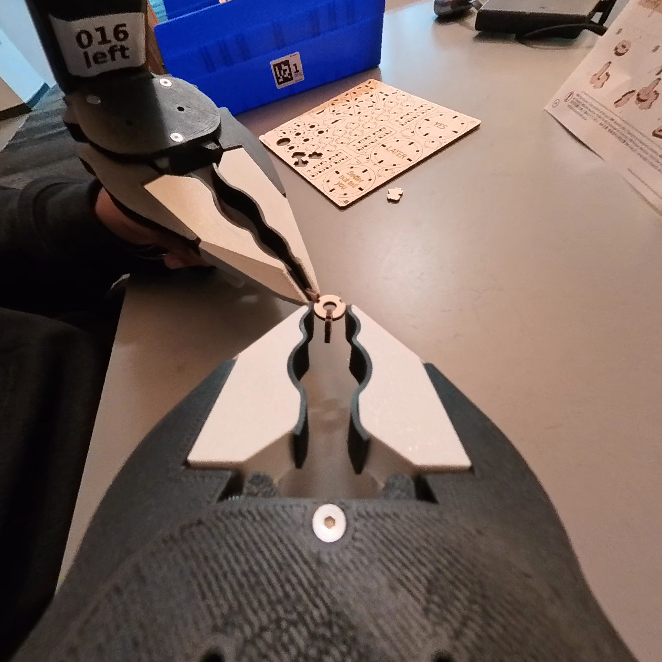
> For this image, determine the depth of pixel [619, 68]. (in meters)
0.232
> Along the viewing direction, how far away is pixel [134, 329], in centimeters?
23.9
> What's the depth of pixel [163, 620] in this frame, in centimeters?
3.9
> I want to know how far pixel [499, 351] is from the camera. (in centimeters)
17.8
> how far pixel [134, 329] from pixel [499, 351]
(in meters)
0.285
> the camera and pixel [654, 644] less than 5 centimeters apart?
no
